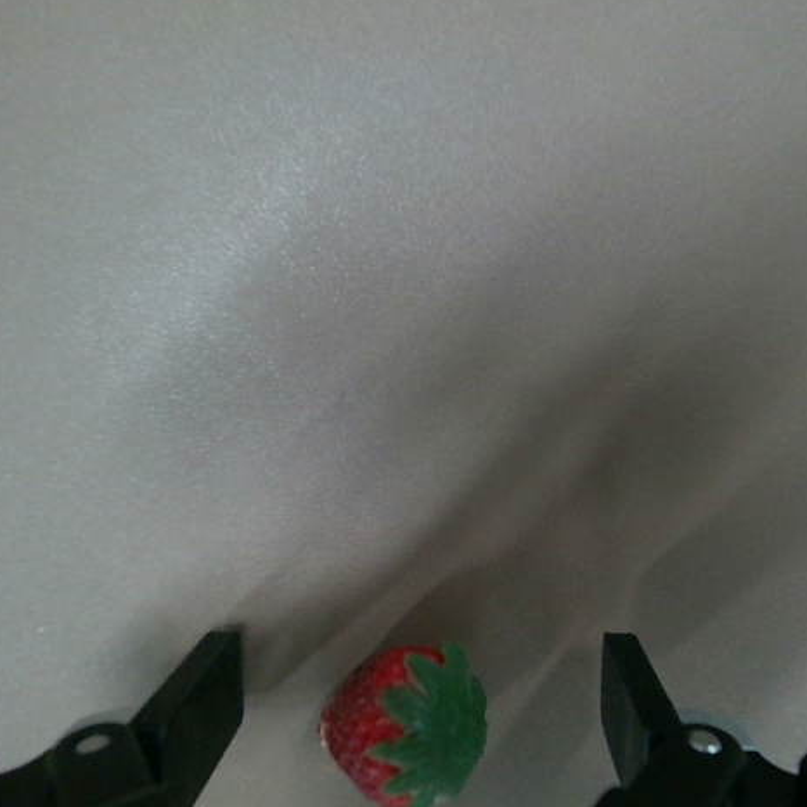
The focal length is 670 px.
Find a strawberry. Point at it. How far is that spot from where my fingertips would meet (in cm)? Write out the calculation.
Where the fingertips would meet: pixel (422, 652), depth ≈ 16.4 cm
Strawberry: pixel (402, 724), depth ≈ 13.1 cm
Forward = object depth − fingertip depth = 13.1 − 16.4 = -3.3 cm
Right of the fingertips ≈ -0.2 cm
Down from the fingertips ≈ 0.2 cm
Total distance = √(forward² + right² + down²) = √((-3.3)² + (-0.2)² + 0.2²) = 3.3 cm
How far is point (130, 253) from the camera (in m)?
0.137
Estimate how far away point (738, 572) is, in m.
0.155
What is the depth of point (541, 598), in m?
0.152
